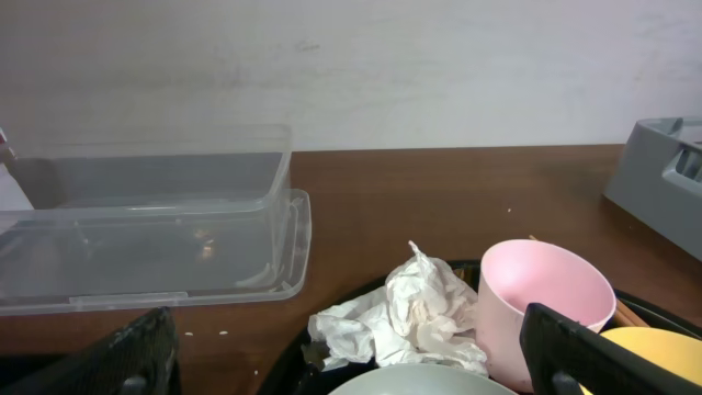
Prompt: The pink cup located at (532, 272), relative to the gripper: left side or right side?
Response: right

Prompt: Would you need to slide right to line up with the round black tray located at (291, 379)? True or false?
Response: False.

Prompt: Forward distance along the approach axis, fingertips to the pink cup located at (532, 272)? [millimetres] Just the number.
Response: 140

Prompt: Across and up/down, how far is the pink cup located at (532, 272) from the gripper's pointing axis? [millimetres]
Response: right 133 and down 92

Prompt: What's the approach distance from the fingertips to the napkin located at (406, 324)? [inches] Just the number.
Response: 4.7

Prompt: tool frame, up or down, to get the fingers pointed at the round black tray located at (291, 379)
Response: down

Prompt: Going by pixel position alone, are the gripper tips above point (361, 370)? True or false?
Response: True.

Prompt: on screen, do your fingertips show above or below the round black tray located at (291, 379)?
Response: Above.

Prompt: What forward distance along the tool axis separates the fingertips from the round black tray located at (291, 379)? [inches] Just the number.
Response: 3.8

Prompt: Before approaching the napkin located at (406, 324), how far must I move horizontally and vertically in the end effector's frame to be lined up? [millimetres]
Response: right 40 and down 120

